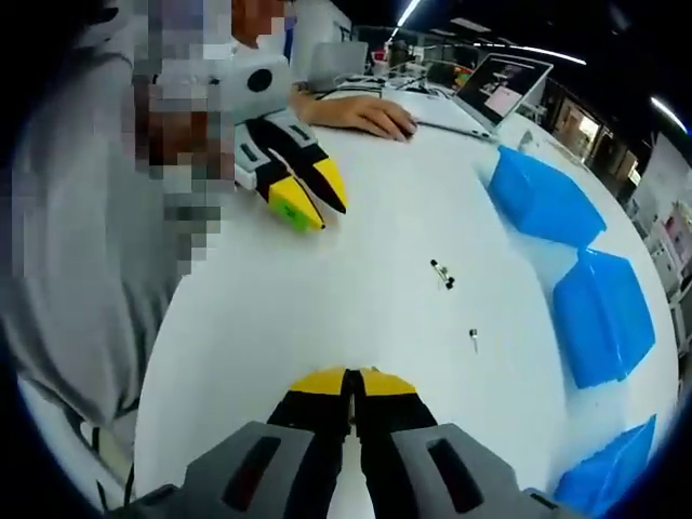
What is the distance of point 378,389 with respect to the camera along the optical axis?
8.5 centimetres

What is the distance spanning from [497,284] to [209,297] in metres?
0.230

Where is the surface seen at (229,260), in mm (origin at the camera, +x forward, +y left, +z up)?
(168, 100, 1)

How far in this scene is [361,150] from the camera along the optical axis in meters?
0.286

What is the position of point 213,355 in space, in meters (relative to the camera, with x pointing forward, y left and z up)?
(0.121, 0.091, -0.062)

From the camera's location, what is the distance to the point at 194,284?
0.152 metres

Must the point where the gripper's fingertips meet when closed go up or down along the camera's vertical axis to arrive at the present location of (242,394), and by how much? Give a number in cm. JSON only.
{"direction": "down", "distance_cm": 2.5}

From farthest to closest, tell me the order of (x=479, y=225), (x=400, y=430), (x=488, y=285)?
(x=479, y=225)
(x=488, y=285)
(x=400, y=430)

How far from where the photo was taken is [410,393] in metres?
0.079

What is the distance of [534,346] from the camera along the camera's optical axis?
0.127m

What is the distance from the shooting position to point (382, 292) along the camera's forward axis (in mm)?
156

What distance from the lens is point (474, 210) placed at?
21.9cm

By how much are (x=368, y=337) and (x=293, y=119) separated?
0.666ft

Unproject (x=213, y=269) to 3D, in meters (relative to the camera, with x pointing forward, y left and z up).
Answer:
(0.162, 0.113, -0.007)

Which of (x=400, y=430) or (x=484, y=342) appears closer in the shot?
(x=400, y=430)

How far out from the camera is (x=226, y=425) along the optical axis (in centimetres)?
9.5

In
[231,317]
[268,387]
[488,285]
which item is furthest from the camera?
[488,285]

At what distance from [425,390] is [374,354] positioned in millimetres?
39

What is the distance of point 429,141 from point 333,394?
1.252 feet

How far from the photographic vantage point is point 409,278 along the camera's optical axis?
164 millimetres

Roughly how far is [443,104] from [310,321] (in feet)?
2.275

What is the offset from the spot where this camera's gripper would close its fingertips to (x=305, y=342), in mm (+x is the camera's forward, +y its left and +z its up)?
(5, 40, 5)

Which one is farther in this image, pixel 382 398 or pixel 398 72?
pixel 398 72

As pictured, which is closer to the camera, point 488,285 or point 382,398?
point 382,398

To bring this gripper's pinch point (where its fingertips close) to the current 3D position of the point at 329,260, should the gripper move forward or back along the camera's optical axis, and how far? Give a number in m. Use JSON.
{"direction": "forward", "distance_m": 0.044}

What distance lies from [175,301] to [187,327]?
0.029 metres

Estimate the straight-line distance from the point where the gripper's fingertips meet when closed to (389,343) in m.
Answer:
0.014
